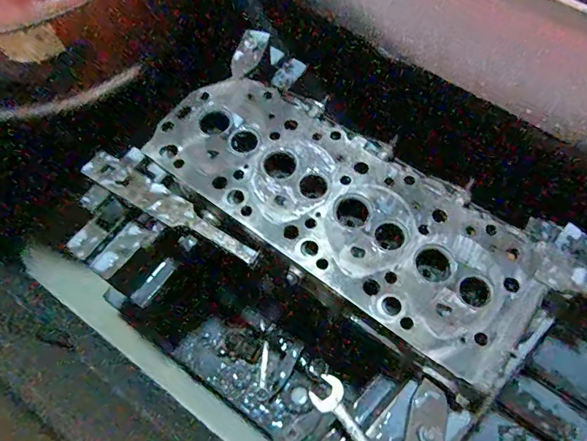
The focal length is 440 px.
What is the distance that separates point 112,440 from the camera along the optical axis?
0.575 meters

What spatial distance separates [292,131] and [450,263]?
0.235 meters

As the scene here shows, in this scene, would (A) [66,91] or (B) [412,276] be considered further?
(A) [66,91]

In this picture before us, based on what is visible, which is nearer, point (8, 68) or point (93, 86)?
point (8, 68)

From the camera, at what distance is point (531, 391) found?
0.861m

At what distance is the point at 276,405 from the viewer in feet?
2.751

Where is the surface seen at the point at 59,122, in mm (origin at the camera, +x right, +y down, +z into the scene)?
(-284, -119, 530)

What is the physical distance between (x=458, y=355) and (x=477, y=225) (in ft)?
0.467

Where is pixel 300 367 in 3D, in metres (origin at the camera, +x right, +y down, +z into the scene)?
(0.014, 0.288, 0.856)

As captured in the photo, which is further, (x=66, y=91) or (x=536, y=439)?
(x=536, y=439)

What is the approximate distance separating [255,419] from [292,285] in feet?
0.872

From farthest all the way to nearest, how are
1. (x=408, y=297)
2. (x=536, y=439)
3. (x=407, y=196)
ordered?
(x=536, y=439)
(x=407, y=196)
(x=408, y=297)

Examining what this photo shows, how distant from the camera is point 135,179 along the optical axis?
1.720ft

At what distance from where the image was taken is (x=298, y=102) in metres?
0.554

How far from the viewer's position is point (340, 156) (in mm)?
515

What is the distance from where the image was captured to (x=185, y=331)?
34.13 inches

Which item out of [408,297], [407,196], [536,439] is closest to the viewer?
[408,297]

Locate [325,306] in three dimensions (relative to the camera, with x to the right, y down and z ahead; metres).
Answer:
(0.066, 0.174, 0.884)

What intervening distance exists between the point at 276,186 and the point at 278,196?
0.041 ft

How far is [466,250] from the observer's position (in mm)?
461

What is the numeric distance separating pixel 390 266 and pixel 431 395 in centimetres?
13.8

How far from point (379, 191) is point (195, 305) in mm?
523

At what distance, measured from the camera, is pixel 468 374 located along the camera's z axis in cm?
40.8
